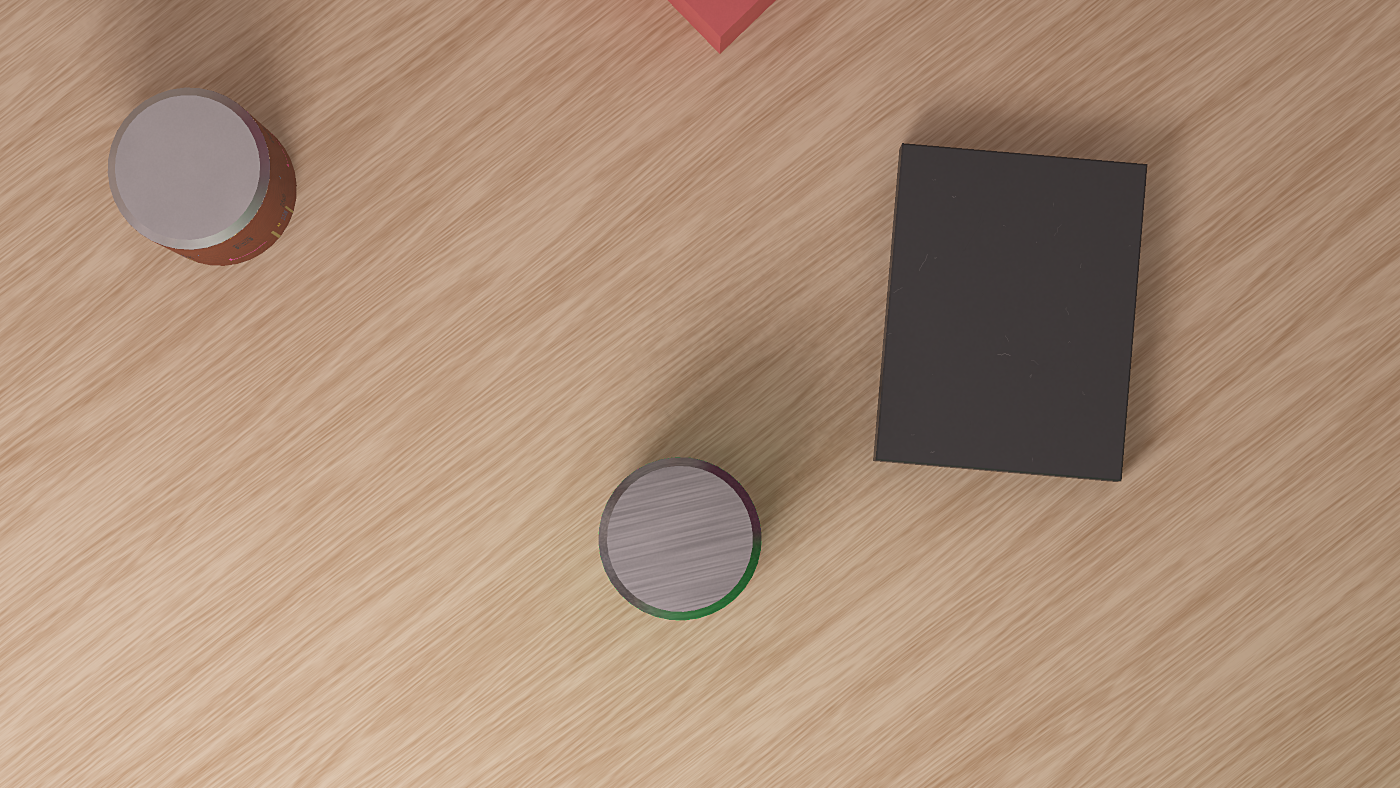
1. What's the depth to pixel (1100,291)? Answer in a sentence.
The depth is 1.63 m.
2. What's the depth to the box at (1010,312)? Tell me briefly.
Maybe 1.63 m.
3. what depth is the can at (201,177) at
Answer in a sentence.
It's roughly 1.55 m from the lens.
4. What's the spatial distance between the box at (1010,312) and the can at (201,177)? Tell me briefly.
Straight line: 0.39 m.
